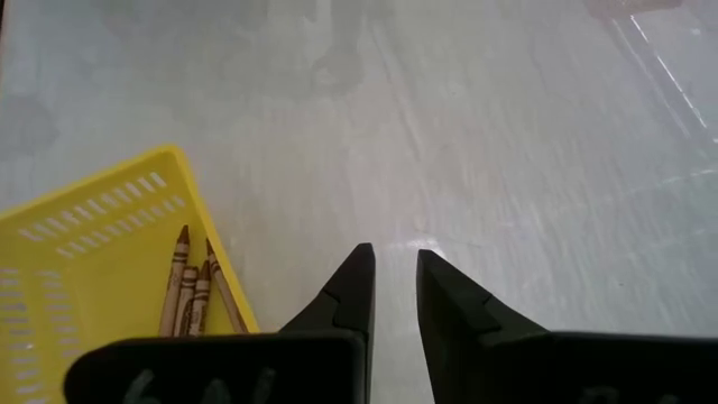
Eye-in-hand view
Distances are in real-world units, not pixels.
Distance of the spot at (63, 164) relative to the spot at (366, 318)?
The distance of the spot at (366, 318) from the spot at (63, 164) is about 11.4 inches.
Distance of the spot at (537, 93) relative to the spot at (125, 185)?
The distance of the spot at (125, 185) from the spot at (537, 93) is about 11.7 inches.
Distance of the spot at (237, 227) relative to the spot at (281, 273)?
The distance of the spot at (281, 273) from the spot at (237, 227) is about 1.7 inches.
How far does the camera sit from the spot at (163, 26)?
From where the picture was taken, the spot at (163, 26) is about 11.9 inches away.
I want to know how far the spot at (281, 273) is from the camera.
The spot at (281, 273) is at a depth of 9.2 inches.
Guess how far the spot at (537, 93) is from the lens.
The spot at (537, 93) is at a depth of 11.5 inches.
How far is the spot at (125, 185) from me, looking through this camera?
The spot at (125, 185) is at a depth of 7.9 inches.
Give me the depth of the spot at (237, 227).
From the viewpoint of this photo, the spot at (237, 227) is 9.6 inches away.
